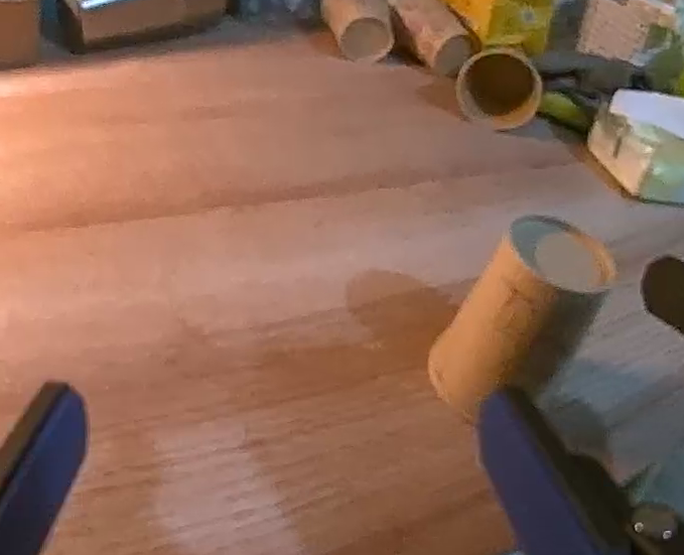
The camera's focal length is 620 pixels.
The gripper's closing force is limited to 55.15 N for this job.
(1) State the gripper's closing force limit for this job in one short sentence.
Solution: The closing force limit is 55.15 N.
(2) Compute the norm of the vector from the cup at 518,324 to the surface at 453,98. (Unit: centimeters) Round it. Spell it out.
Solution: thirty-seven centimetres
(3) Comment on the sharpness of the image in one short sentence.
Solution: The image is somewhat soft and blurry, with little fine detail.
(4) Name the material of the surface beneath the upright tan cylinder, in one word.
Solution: Wood
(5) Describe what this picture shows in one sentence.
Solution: A tan cylindrical container stands on a wooden surface between two dark blue gripper fingers, with more tubes, boxes and other items along the far edge.
